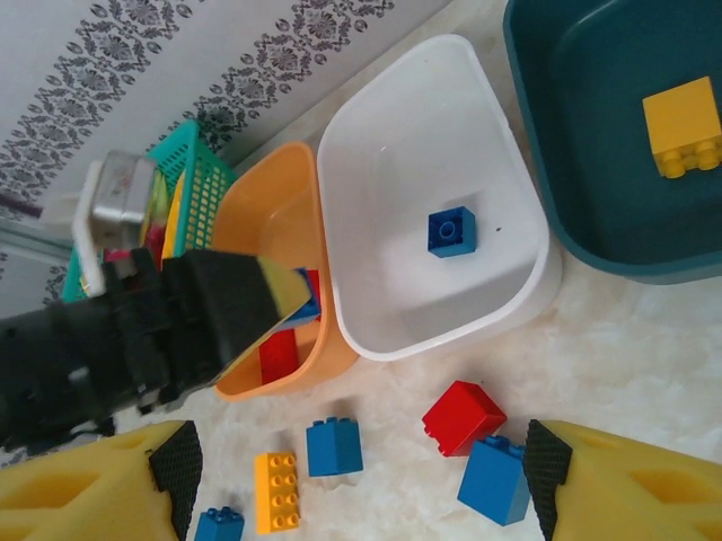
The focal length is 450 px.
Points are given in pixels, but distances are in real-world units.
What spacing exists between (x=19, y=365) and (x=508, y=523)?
0.258 metres

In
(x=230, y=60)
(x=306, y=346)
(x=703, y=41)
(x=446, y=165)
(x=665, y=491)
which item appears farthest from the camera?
(x=230, y=60)

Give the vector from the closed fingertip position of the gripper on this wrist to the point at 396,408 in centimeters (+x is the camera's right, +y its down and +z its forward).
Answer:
(2.8, 7.2, 26.3)

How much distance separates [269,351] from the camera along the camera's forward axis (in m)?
0.438

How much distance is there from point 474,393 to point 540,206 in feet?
0.418

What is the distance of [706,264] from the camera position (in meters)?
0.196

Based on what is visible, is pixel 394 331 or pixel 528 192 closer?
pixel 528 192

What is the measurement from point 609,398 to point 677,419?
34mm

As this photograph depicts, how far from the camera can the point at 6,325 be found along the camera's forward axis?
0.588ft

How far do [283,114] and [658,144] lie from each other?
44.0 cm

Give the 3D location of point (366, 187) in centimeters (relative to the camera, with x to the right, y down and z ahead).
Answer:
(0.5, -8.5, 43.1)

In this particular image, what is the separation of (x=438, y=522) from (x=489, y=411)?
0.094 metres

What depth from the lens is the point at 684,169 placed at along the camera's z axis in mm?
259

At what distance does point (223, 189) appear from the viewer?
55.7 cm

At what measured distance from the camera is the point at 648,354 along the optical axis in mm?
256

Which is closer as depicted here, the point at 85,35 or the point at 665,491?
the point at 665,491

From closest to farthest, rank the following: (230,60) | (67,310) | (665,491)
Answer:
(665,491) → (67,310) → (230,60)

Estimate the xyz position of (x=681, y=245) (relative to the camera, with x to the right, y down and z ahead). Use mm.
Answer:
(188, -18, 257)

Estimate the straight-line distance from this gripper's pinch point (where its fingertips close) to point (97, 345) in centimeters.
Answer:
14.5

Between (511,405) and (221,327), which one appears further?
(511,405)

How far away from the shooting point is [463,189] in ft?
1.211

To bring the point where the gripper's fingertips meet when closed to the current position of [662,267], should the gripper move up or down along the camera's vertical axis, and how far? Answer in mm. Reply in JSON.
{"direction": "up", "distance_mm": 39}

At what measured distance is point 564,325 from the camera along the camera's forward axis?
291 millimetres

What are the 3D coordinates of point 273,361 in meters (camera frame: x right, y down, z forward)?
(-0.085, 0.084, 0.433)

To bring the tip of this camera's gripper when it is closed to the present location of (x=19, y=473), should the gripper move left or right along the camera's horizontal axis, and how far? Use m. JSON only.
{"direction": "left", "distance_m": 0.053}

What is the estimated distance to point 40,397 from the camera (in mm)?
173

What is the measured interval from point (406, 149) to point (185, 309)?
28.7 centimetres
